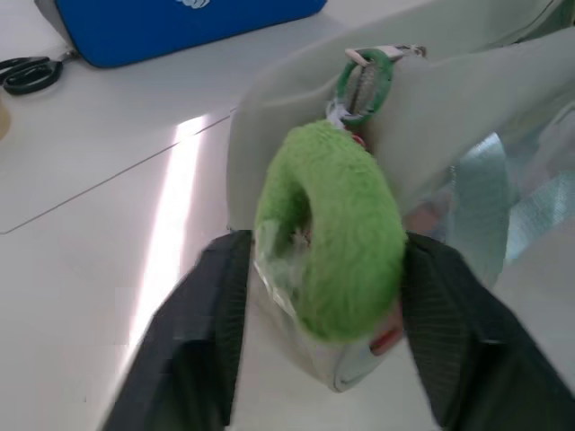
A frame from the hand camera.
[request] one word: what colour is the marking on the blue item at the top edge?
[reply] white
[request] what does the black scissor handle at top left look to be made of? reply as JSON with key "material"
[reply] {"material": "plastic"}
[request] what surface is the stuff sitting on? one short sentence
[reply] It's on a smooth white tabletop with a thin seam running across it.
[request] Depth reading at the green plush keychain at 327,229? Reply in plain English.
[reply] Depth: 3.3 inches.
